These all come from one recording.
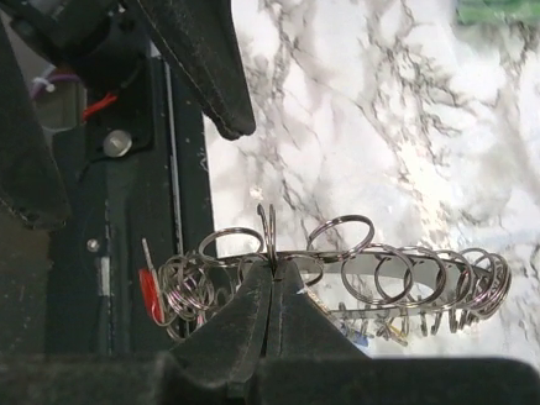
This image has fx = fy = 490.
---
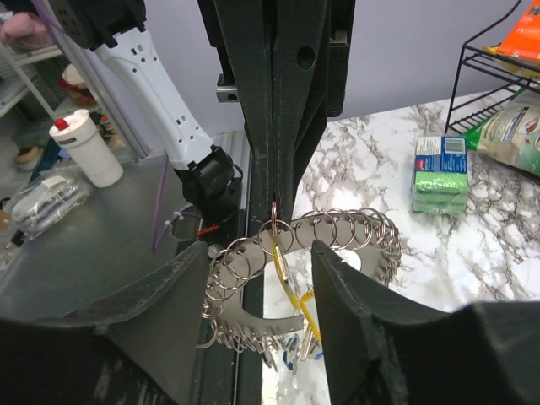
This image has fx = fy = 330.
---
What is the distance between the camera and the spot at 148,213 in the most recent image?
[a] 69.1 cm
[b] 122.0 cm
[a] 69.1 cm
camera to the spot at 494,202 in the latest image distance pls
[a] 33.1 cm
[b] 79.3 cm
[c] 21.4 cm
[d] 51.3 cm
[d] 51.3 cm
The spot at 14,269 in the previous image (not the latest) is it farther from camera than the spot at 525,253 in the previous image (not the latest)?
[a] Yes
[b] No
[a] Yes
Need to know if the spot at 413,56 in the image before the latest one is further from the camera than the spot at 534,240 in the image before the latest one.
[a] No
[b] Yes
[b] Yes
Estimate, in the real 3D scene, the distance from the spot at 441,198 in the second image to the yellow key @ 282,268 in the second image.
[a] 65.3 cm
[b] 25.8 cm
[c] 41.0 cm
[c] 41.0 cm
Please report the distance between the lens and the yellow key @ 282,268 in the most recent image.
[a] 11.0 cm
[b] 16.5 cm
[b] 16.5 cm
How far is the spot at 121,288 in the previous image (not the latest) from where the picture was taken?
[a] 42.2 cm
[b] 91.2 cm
[a] 42.2 cm
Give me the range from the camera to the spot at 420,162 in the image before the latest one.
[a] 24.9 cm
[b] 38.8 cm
[b] 38.8 cm
